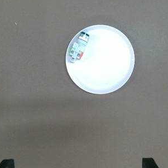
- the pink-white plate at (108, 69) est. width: 19 centimeters
